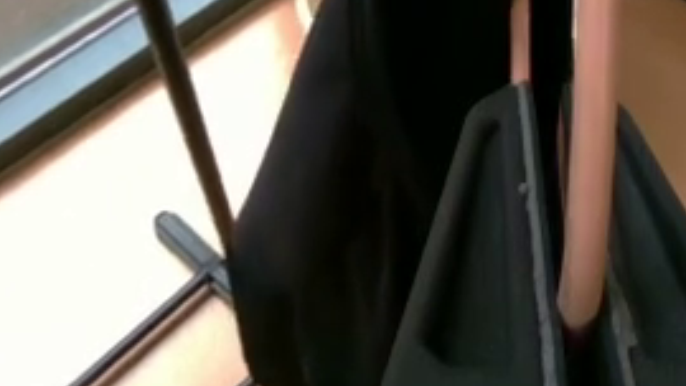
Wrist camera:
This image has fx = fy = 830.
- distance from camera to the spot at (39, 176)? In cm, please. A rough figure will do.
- 137 centimeters
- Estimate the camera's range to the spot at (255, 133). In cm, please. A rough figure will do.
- 141 centimeters
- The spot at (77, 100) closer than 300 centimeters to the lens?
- yes
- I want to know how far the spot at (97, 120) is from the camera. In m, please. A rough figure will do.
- 1.41 meters
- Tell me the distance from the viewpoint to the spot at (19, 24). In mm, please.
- 1372 millimeters
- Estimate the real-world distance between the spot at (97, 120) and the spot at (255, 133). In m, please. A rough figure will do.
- 0.25 meters
